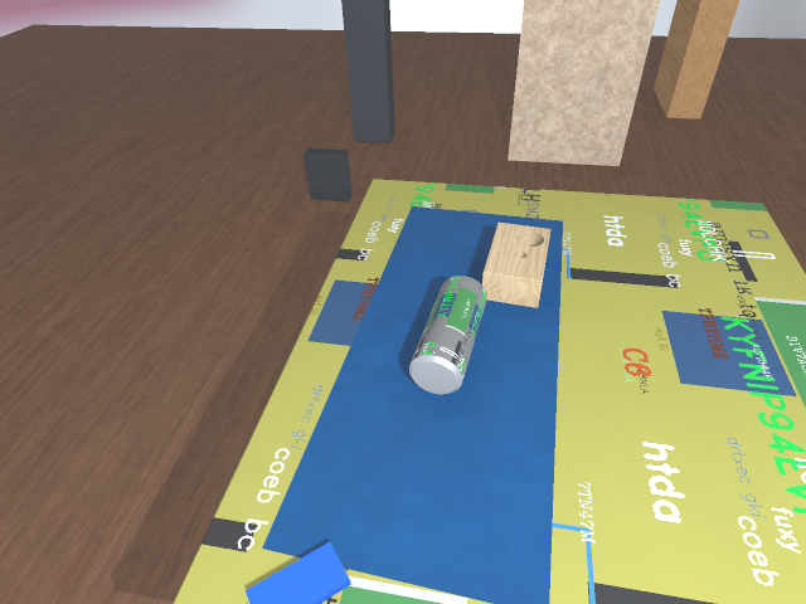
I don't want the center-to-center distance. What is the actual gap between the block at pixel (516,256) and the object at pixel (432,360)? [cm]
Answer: 2.5 cm
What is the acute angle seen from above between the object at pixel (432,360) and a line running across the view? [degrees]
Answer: 73 degrees
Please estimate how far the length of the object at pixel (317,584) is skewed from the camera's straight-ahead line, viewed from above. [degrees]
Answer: 60 degrees
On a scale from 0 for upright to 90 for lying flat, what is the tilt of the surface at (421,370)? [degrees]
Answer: 1 degree
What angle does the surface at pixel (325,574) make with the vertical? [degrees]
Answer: 90 degrees
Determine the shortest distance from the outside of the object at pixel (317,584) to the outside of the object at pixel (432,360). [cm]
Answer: 16.9 cm
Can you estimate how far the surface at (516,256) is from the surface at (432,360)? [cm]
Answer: 21.6 cm
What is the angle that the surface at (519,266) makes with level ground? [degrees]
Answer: 0 degrees
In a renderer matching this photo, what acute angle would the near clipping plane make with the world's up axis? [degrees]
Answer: 41 degrees
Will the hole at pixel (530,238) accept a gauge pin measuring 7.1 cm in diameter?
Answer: no
